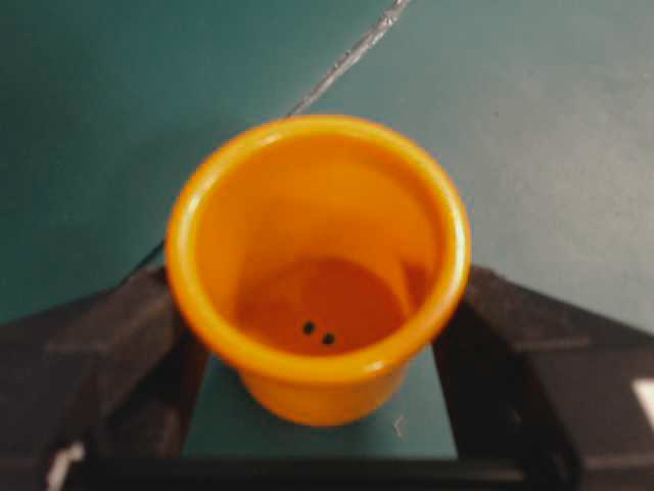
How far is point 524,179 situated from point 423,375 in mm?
65

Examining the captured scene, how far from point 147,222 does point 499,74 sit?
0.380ft

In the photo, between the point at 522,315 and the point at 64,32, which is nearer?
the point at 522,315

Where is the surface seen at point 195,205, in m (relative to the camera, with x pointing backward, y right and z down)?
(-0.125, -0.023, -0.007)

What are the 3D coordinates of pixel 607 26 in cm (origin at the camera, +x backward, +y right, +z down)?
(-21.2, 9.6, -7.1)

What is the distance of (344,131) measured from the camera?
13.3cm

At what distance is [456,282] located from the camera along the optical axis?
0.12 m

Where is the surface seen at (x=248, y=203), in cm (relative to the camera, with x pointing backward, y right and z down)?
(-14.2, -1.4, -0.8)

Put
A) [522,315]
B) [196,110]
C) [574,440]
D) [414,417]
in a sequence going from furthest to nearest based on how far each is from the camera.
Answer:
[196,110] > [414,417] > [522,315] > [574,440]

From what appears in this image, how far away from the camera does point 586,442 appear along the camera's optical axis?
75 mm

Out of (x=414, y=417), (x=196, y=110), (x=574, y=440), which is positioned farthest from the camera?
(x=196, y=110)

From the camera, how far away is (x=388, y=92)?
0.655 feet

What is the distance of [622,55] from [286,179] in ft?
0.42

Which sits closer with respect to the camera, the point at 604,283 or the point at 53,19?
the point at 604,283

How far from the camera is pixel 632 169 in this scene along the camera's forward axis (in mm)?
180

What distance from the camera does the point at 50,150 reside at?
193 millimetres

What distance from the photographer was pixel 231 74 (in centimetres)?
20.7

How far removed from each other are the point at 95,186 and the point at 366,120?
0.266 ft

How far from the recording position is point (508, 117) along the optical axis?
0.631 ft

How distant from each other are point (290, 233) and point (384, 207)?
0.03 meters

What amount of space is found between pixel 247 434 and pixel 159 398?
0.03m

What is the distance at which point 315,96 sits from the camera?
0.659ft

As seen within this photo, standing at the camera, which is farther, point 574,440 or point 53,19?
point 53,19
